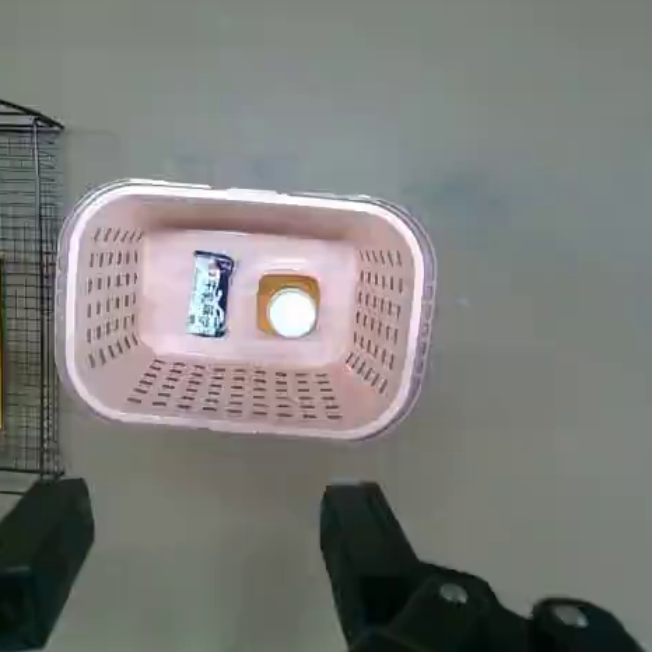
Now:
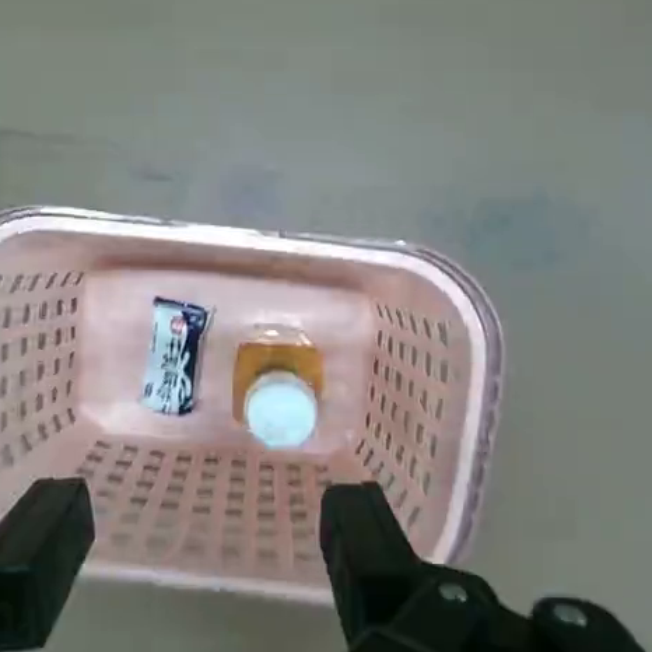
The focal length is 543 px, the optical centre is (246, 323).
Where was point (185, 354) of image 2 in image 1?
[218, 292]
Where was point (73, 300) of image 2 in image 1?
[135, 252]
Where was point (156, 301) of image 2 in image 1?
[196, 253]
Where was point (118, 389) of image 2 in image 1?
[168, 320]
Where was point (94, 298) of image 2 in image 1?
[149, 252]
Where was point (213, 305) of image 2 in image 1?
[238, 256]
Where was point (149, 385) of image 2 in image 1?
[192, 316]
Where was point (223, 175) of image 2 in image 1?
[243, 158]
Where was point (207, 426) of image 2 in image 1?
[236, 344]
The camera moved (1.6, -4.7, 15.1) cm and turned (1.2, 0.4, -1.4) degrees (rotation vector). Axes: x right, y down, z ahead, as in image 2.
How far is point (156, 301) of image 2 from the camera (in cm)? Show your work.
Match in image 1: (196, 253)
Lens distortion: small
Corrected for the turn = (196, 253) rotated by (-1.2, -0.4, 1.4) degrees = (194, 263)
Shift in x = 194 − 156 = 38 px
Pixels from centre = 194 − 246 = -52 px
Depth = (focal length × move right − pixels from centre × move ahead) ÷ shift = (543 × 1.6 − (-52) × 15.1) ÷ 38 = (868.8 − (-785.2)) ÷ 38 = 1654 ÷ 38 = 43.5 cm
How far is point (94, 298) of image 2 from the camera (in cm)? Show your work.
Match in image 1: (149, 252)
Lens distortion: small
Corrected for the turn = (149, 252) rotated by (-1.2, -0.4, 1.4) degrees = (147, 261)
Shift in x = 147 − 94 = 53 px
Pixels from centre = 147 − 246 = -99 px
Depth = (focal length × move right − pixels from centre × move ahead) ÷ shift = (543 × 1.6 − (-99) × 15.1) ÷ 53 = (868.8 − (-1494.9)) ÷ 53 = 2363.7 ÷ 53 = 44.6 cm
